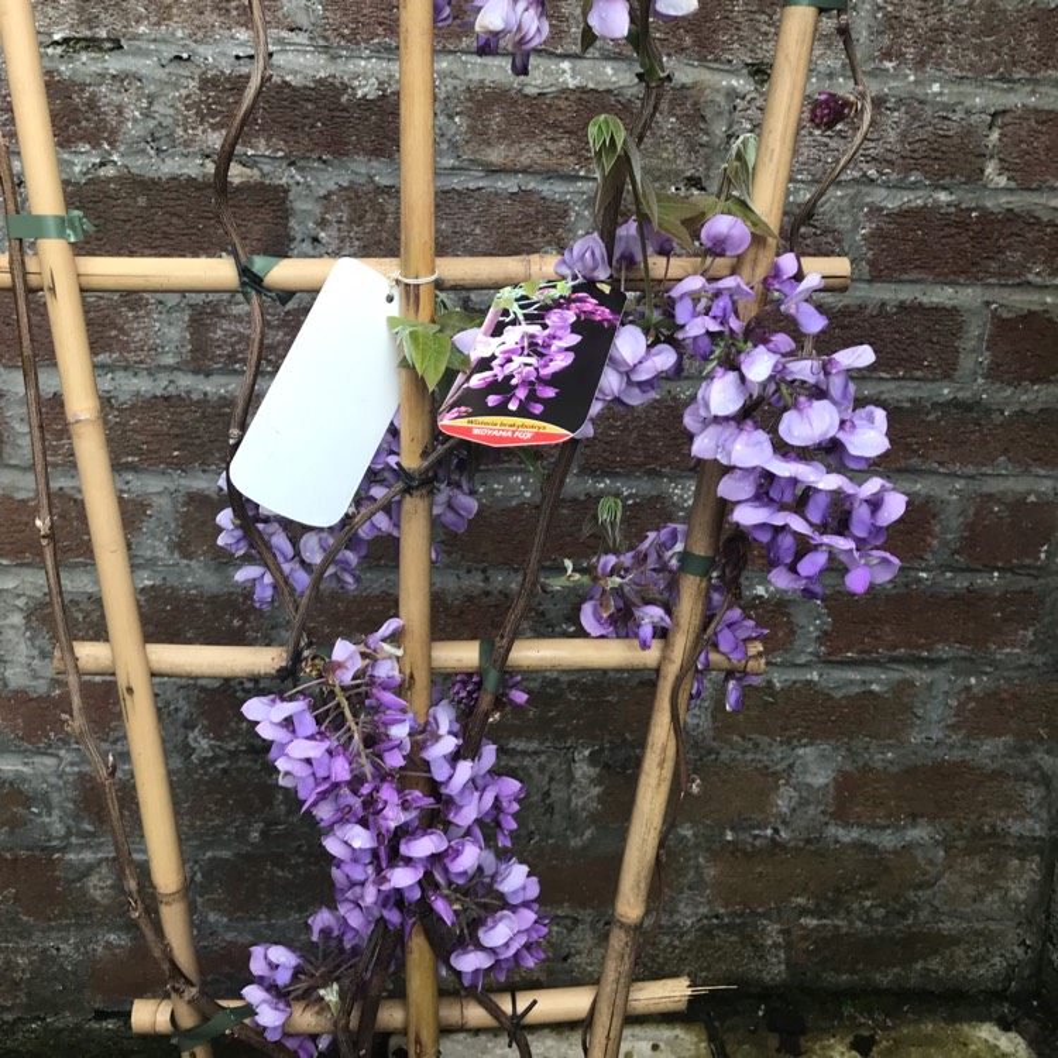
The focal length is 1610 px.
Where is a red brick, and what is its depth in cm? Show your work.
Pixel: (569, 130)
Edge pixels: (459, 127), (704, 130)
Size in the image = √((704 - 459)² + (130 - 127)²) = 245 px
Actual size ≈ 20.4 cm
Depth = focal length · actual size / size in the image = 1610 · 20.4 / 245 = 134.1 cm
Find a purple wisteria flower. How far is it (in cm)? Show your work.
Pixel: (395, 823)
Edge pixels: (344, 641), (467, 983)
Size in the image = √((467 - 344)² + (983 - 641)²) = 363 px
Actual size ≈ 25.9 cm
Depth = focal length · actual size / size in the image = 1610 · 25.9 / 363 = 114.9 cm
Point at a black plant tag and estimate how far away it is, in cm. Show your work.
Pixel: (536, 366)
Edge pixels: (470, 439), (608, 285)
Size in the image = √((608 - 470)² + (439 - 285)²) = 207 px
Actual size ≈ 13.1 cm
Depth = focal length · actual size / size in the image = 1610 · 13.1 / 207 = 101.9 cm
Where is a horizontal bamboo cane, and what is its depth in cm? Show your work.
Pixel: (445, 656)
Edge pixels: (55, 662), (761, 656)
Size in the image = √((761 - 55)² + (662 - 656)²) = 706 px
Actual size ≈ 51.5 cm
Depth = focal length · actual size / size in the image = 1610 · 51.5 / 706 = 117.4 cm
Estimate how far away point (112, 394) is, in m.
1.38
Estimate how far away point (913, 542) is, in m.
1.49
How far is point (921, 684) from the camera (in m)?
1.55
